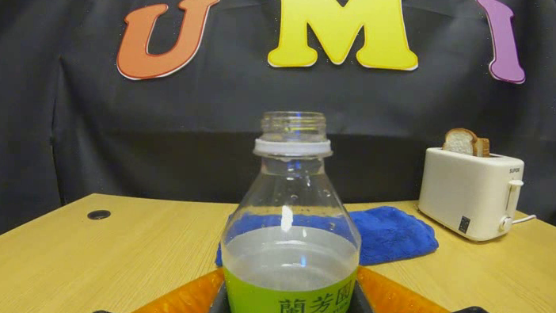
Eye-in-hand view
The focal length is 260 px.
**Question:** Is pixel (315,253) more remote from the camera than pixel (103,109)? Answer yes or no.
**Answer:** No.

